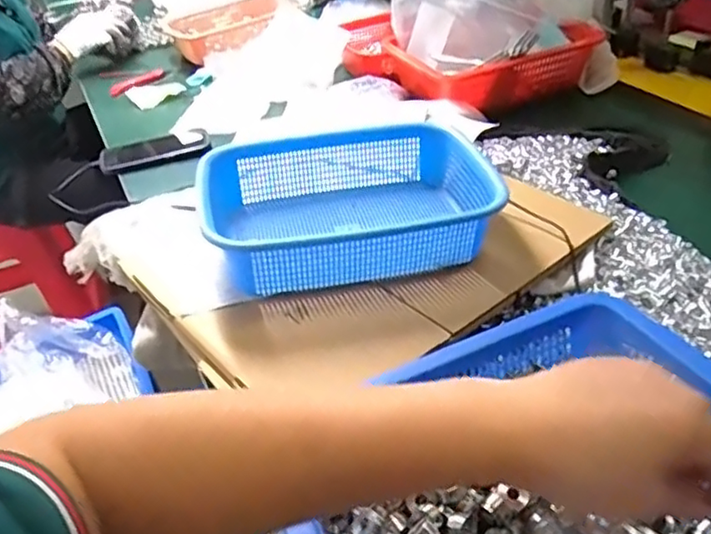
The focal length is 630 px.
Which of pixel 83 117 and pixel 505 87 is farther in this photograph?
pixel 83 117

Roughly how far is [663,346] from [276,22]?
96.1 centimetres

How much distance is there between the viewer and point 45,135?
1.35 m

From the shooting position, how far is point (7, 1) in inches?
46.32

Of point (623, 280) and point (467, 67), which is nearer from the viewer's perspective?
point (623, 280)

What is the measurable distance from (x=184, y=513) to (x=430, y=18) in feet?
2.87

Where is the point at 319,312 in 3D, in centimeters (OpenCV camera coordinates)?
(-3.3, 4.1, 57.0)

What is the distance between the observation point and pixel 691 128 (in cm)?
91.5

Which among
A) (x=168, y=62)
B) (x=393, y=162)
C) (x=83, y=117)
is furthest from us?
(x=83, y=117)

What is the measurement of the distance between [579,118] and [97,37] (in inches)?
36.30

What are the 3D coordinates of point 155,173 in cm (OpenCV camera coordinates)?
(-30.7, -14.4, 96.4)

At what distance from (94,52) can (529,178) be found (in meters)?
0.92

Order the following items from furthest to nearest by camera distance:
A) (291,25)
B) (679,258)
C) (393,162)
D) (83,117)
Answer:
(83,117) > (291,25) > (393,162) > (679,258)

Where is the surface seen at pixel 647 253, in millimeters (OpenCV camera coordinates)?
(304, -14, 653)

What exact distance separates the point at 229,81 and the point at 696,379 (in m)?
0.91

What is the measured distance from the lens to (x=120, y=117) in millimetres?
1136

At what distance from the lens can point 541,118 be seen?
105.0 centimetres

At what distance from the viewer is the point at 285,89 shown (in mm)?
1080

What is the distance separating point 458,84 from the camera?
3.027ft

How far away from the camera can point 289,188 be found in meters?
0.71

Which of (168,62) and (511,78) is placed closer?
(511,78)

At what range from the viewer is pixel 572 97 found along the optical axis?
3.364 feet

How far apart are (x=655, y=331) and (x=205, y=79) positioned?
0.92m
